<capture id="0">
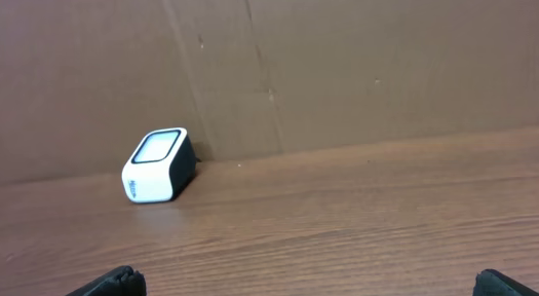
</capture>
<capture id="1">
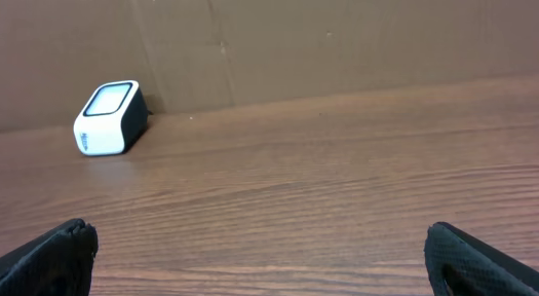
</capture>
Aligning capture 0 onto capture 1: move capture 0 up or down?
up
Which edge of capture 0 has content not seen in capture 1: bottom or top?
top
